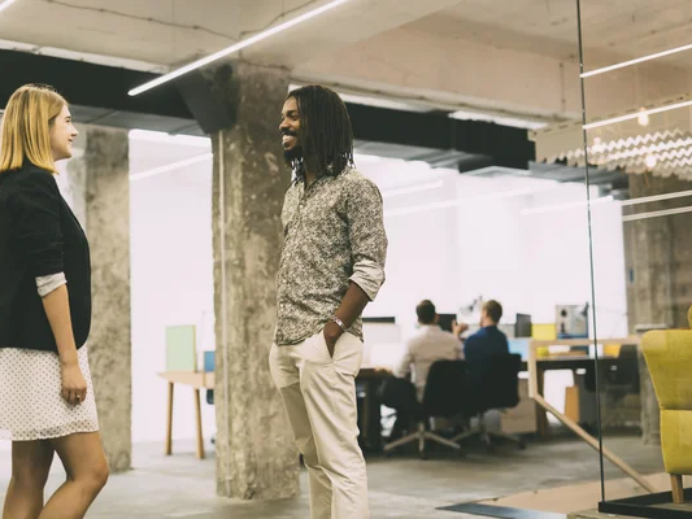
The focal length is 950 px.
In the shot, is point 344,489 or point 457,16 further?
point 457,16

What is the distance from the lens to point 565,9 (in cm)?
703

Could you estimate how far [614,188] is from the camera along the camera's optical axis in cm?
415

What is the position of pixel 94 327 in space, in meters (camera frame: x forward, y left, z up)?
(7.10, 1.90, -0.51)

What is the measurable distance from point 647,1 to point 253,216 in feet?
8.64

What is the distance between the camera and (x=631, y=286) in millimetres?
4051

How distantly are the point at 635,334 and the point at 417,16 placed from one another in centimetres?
225

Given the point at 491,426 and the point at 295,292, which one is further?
the point at 491,426

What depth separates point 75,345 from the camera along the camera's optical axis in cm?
230

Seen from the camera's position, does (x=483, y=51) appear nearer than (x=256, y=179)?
No

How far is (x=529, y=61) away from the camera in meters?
7.99

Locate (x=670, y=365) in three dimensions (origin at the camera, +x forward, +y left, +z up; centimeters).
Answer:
(394, -134, -44)

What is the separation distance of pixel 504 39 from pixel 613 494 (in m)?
4.47

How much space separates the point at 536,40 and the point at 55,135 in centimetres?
596

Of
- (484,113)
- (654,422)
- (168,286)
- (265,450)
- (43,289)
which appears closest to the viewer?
(43,289)

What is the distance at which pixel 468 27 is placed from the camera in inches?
290

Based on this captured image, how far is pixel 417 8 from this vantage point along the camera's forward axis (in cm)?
519

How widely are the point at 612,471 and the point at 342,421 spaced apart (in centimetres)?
222

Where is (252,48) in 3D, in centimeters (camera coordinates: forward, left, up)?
(567, 56, 127)

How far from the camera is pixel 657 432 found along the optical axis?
13.0 feet

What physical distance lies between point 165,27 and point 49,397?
163 inches

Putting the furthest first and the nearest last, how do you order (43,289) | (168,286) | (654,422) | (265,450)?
(168,286)
(265,450)
(654,422)
(43,289)

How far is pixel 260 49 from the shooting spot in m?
5.67
